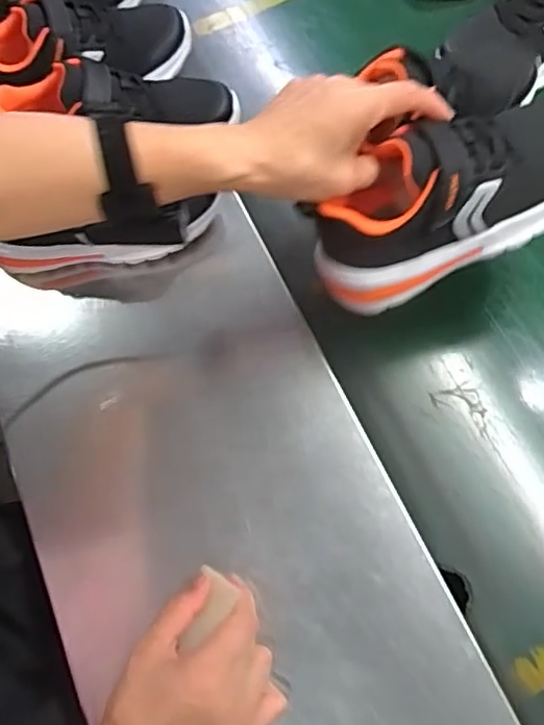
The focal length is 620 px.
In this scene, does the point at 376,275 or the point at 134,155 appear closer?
the point at 134,155

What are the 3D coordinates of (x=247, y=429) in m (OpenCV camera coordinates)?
(-0.019, 0.053, 0.514)

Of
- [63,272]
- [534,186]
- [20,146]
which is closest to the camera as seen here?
[20,146]

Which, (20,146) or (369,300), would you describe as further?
(369,300)

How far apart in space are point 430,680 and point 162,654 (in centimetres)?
18.3

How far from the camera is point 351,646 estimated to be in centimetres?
44.7

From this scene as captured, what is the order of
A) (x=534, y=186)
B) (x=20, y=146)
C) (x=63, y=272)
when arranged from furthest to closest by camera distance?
(x=63, y=272)
(x=534, y=186)
(x=20, y=146)

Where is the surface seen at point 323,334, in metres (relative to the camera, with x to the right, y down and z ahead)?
(0.051, -0.029, 0.592)

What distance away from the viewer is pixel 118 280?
609 mm

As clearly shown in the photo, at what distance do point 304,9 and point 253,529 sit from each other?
1.901ft

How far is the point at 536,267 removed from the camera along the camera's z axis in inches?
21.79

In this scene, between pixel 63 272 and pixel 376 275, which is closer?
pixel 376 275

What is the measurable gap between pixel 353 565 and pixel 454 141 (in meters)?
0.31

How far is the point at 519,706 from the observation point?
0.45m

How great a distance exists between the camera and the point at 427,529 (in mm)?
503

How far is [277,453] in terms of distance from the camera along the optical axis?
50.1 cm

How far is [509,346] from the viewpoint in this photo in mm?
543

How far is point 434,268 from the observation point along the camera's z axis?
0.44 meters

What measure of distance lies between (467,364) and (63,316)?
365 millimetres

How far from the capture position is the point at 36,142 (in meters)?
0.35

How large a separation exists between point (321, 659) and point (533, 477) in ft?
0.71

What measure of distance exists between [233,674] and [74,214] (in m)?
0.31

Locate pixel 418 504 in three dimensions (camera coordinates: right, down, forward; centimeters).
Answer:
(12.2, 11.5, 51.5)
